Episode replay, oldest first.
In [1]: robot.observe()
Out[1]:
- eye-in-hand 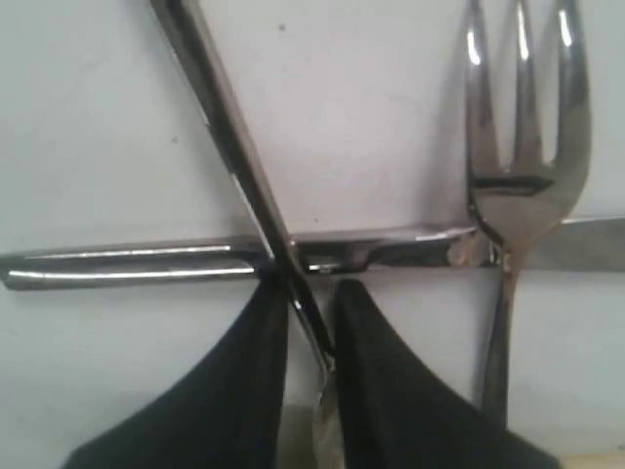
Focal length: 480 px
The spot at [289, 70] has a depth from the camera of 9.7 cm.
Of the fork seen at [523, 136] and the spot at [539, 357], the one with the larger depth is the spot at [539, 357].
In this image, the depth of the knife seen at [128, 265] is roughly 10.8 cm.
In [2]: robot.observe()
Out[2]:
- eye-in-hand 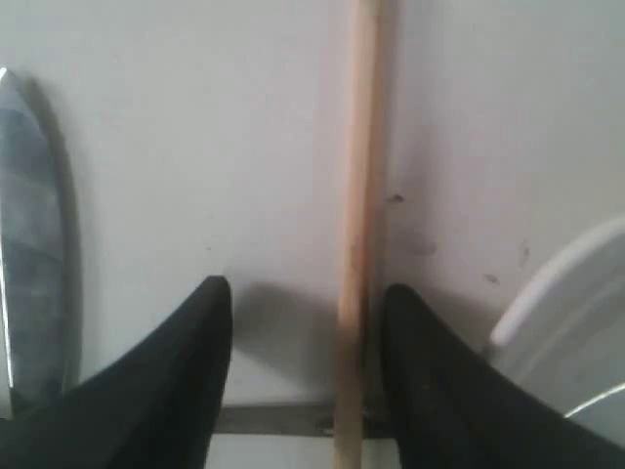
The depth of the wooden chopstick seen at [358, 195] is 11.9 cm.
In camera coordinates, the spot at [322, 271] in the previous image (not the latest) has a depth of 11.0 cm.
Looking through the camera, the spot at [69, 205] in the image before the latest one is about 10.8 cm away.
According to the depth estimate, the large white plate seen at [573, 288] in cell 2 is 11.5 cm from the camera.
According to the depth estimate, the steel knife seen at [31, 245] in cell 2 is 12.4 cm from the camera.
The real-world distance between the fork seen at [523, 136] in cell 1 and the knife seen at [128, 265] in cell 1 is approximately 9.0 cm.
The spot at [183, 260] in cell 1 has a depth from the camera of 10.8 cm.
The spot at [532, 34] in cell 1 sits 9.6 cm from the camera.
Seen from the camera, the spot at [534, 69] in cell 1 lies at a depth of 9.8 cm.
